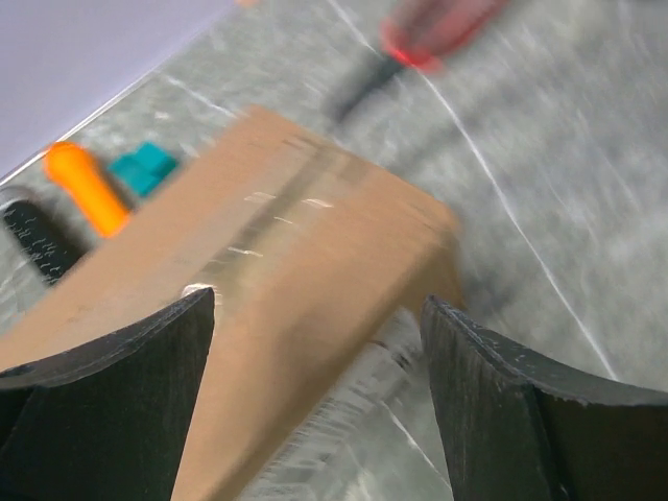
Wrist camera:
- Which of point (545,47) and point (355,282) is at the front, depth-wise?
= point (355,282)
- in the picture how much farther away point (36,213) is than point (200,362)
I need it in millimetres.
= 273
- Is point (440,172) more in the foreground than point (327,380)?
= No
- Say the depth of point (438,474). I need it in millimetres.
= 227
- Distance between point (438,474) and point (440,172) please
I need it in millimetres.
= 212
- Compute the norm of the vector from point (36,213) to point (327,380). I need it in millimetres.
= 387
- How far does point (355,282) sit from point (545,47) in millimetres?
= 311
